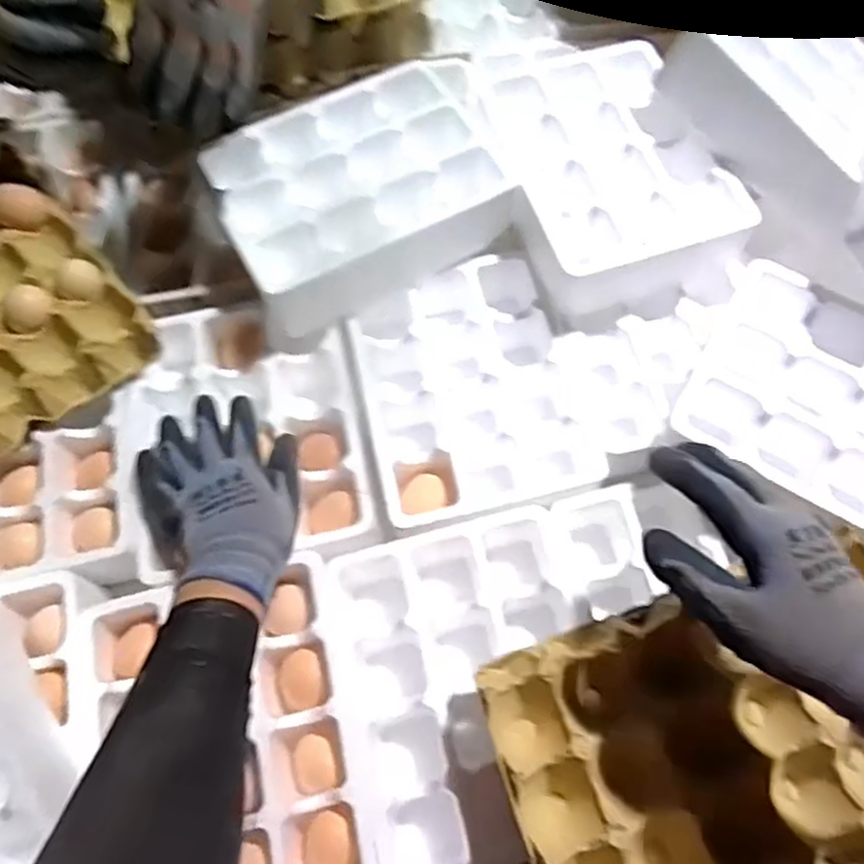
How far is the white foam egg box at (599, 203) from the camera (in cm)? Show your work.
Endpoints: (588, 50), (659, 315)
True size: about 26.4 cm
Apparent size = sqrt((659 - 588)^2 + (315 - 50)^2) = 274 px
Focal length: about 720 px
Depth = focal length * true size / apparent size = 720 * 26.4 / 274 = 69.4 cm
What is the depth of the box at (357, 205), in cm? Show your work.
Endpoints: (237, 256), (498, 141)
True size: about 26.6 cm
Apparent size = sqrt((498 - 237)^2 + (256 - 141)^2) = 285 px
Depth = focal length * true size / apparent size = 720 * 26.6 / 285 = 67.2 cm
